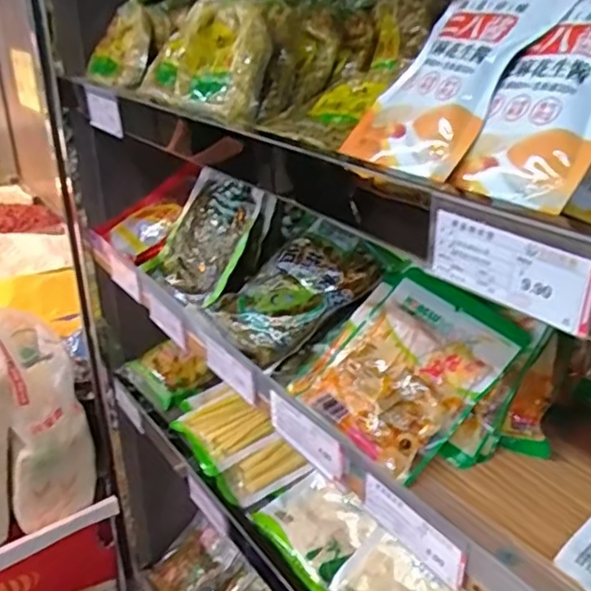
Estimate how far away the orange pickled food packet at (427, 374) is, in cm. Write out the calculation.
Edge pixels: (475, 297), (356, 446)
Actual size ≈ 16.6 cm
Apparent size = √((475 - 356)² + (446 - 297)²) = 191 px
Focal length ≈ 610 px
Distance from the camera = focal length · actual size / apparent size = 610 · 16.6 / 191 = 53.0 cm
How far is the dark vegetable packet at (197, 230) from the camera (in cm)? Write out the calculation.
Edge pixels: (243, 182), (171, 294)
Actual size ≈ 16.9 cm
Apparent size = √((243 - 171)² + (294 - 182)²) = 133 px
Distance from the camera = focal length · actual size / apparent size = 610 · 16.9 / 133 = 77.5 cm
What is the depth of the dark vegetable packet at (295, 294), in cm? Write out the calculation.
Edge pixels: (233, 344), (360, 240)
Actual size ≈ 17.7 cm
Apparent size = √((360 - 233)² + (344 - 240)²) = 164 px
Distance from the camera = focal length · actual size / apparent size = 610 · 17.7 / 164 = 65.8 cm
